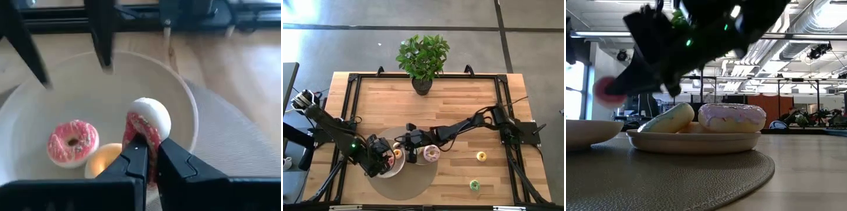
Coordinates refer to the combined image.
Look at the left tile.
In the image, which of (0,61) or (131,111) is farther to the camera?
(0,61)

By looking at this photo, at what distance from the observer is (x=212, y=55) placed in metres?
0.312

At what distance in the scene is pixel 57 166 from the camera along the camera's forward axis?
0.596ft

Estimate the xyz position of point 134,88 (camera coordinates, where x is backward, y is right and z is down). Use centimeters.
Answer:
(-24.3, -0.7, -2.1)

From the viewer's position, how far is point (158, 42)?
33.7cm

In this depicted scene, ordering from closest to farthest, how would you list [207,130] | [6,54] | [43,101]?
[207,130] < [43,101] < [6,54]

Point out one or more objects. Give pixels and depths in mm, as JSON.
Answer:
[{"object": "plate", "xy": [13, 126], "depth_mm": 208}, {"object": "red mini donut", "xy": [147, 130], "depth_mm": 92}]

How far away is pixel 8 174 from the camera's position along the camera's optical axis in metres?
0.168

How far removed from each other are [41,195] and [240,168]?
19.4 centimetres

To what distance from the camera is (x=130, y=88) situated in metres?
0.245

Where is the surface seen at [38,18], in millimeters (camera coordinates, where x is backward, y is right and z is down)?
(-388, -213, -182)

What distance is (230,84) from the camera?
266 mm

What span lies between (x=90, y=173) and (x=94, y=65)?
15.3cm

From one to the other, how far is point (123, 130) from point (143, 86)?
2.60 inches

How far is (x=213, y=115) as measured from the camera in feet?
0.747

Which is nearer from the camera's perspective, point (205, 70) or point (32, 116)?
point (32, 116)

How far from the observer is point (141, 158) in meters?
0.072

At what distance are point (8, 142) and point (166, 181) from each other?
19.1 centimetres
